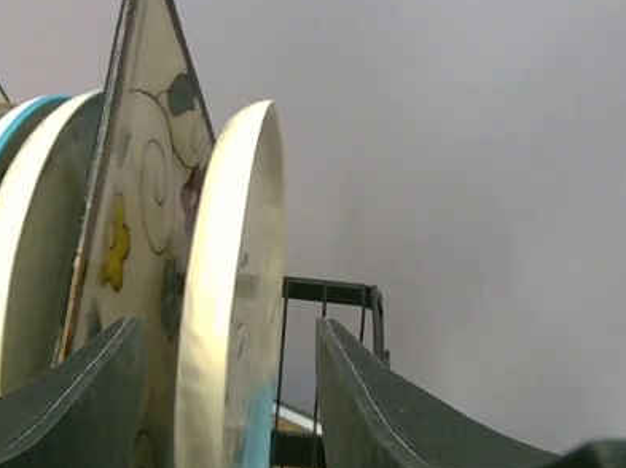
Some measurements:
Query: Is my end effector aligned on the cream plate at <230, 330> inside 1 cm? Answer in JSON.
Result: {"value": false}
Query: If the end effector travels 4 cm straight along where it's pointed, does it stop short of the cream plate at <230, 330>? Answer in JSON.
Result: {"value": false}
